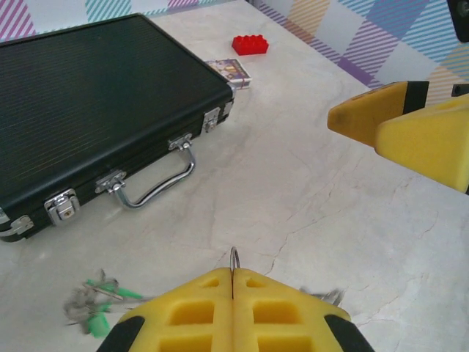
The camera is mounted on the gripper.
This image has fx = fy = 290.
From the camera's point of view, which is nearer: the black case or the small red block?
The black case
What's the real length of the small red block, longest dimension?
6.9 centimetres
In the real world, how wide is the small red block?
3.4 centimetres
